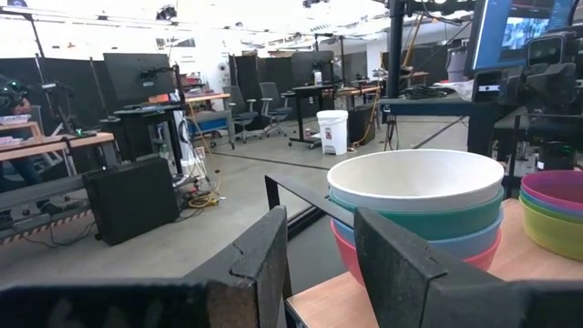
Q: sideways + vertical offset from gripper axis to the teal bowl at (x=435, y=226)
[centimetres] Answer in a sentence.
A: Aligning the claw with the teal bowl at (x=435, y=226) in the gripper's frame takes 10.1 cm to the right and 6.7 cm down.
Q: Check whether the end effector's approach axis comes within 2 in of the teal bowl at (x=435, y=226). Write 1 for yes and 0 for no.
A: 0
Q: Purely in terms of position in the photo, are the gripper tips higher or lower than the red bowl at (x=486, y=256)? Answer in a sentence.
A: In the photo, the gripper tips appear higher than the red bowl at (x=486, y=256).
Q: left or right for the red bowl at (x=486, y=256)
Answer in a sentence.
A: Relative to the gripper, the red bowl at (x=486, y=256) is on the right.
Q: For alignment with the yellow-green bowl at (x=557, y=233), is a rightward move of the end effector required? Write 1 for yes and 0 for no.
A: 1
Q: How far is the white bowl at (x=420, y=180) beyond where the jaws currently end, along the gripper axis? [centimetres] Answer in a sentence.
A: Only counting the approach direction, the white bowl at (x=420, y=180) is forward of the fingertip plane by 22.3 cm.
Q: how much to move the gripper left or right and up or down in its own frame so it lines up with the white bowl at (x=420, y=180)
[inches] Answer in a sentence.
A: To line the gripper up with the white bowl at (x=420, y=180) in its own frame, it should move 5.4 in to the right and 3.1 in down.
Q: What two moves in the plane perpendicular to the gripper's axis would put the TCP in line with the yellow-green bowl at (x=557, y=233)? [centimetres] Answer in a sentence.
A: The alignment correction needed for the yellow-green bowl at (x=557, y=233) in the gripper's own frame is 28.9 cm to the right and 12.9 cm down.
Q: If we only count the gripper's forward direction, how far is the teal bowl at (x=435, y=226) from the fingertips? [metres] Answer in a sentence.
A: Along where the gripper points, the separation between its tips and the teal bowl at (x=435, y=226) is 0.104 m.
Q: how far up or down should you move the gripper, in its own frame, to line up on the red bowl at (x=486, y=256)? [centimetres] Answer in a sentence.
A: In the gripper frame, the vertical correction needed to align with the red bowl at (x=486, y=256) is 9.7 cm down.
